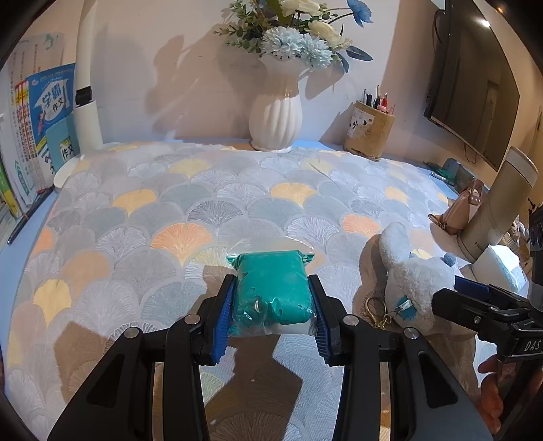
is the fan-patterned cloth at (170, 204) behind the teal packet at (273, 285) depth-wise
yes
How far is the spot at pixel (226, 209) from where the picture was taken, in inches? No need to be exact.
8 in
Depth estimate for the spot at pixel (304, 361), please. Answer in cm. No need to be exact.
12 cm
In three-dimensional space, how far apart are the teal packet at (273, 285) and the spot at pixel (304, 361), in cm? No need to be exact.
7 cm
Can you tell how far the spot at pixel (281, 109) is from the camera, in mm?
287 mm
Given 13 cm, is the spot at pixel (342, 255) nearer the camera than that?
no
